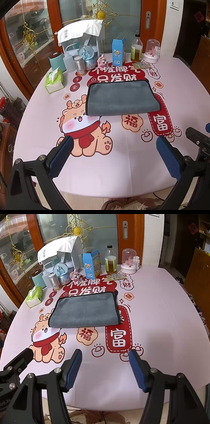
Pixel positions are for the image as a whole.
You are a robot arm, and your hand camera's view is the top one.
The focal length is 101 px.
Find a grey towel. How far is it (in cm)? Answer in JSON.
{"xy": [122, 98], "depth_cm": 41.4}
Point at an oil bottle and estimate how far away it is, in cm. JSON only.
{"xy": [136, 49], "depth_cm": 53.6}
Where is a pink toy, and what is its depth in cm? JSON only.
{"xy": [103, 61], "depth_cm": 52.6}
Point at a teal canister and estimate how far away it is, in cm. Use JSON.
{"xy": [57, 61], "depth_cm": 51.0}
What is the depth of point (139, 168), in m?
0.267
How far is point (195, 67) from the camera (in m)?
1.562
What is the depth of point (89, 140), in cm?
32.6
